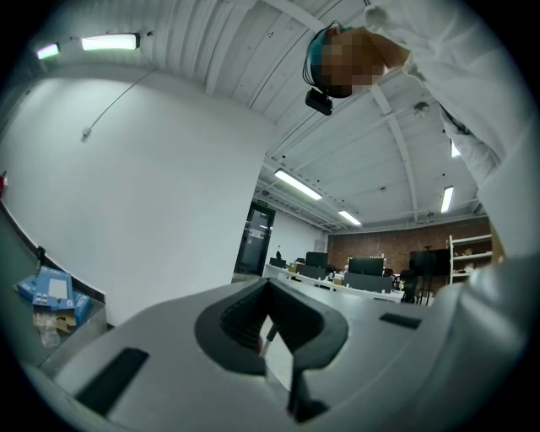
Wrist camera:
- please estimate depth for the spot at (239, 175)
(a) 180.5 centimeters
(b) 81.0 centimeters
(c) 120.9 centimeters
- (c)
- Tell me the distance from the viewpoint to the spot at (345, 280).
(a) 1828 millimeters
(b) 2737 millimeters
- (a)
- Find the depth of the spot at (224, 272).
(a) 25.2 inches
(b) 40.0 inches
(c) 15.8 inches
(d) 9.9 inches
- (b)
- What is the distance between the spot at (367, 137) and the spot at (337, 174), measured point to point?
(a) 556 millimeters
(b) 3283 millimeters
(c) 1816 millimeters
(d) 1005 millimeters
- (d)
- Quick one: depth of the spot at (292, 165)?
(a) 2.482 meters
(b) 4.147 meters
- (a)
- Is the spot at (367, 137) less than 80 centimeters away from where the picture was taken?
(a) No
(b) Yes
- (a)
